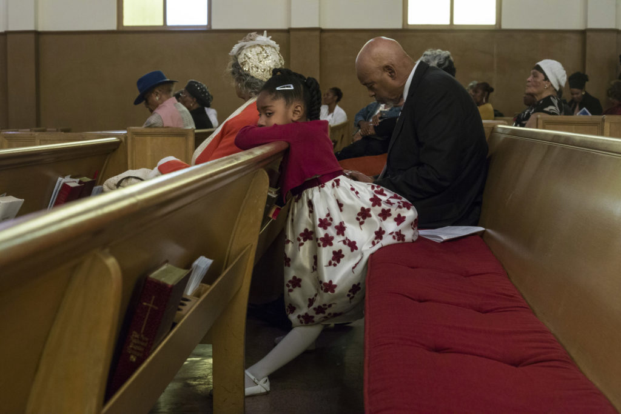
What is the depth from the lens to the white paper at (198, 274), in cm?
154.6
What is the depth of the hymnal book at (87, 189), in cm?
244.3
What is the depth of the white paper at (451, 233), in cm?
267.0
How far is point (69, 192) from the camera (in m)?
2.24
